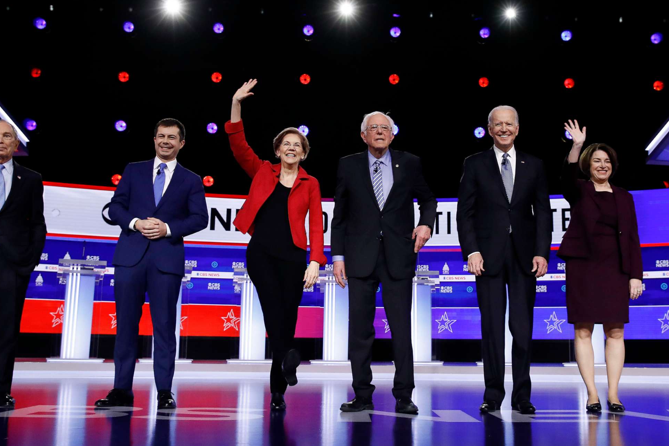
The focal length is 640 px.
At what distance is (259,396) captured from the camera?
3.73m

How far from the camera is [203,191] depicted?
3.22 meters

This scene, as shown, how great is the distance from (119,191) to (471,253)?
1780mm

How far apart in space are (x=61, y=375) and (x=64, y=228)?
313 centimetres

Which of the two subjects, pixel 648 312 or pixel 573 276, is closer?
pixel 573 276

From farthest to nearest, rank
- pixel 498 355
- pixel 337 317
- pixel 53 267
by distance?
pixel 53 267
pixel 337 317
pixel 498 355

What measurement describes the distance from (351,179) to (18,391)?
8.32 feet

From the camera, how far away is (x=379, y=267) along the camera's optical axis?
119 inches

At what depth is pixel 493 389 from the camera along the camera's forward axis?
296cm

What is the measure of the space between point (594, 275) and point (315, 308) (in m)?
6.06

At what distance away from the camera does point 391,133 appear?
321 centimetres

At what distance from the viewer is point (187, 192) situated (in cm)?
330

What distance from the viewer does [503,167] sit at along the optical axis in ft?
10.3

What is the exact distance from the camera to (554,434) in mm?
2139

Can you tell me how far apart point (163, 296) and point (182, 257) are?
220 mm

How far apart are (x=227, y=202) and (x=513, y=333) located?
614 centimetres

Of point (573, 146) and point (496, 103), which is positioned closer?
point (573, 146)

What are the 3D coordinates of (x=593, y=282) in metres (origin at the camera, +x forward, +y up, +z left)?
(3.08, -0.29, -1.27)

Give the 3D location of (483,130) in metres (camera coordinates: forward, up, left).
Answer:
(9.21, 1.33, -2.15)

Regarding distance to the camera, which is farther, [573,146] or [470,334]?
[470,334]

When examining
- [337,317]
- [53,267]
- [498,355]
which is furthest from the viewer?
[53,267]

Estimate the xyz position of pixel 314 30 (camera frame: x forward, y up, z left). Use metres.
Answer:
(8.89, 2.63, 0.27)

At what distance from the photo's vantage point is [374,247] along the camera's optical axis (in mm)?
3026
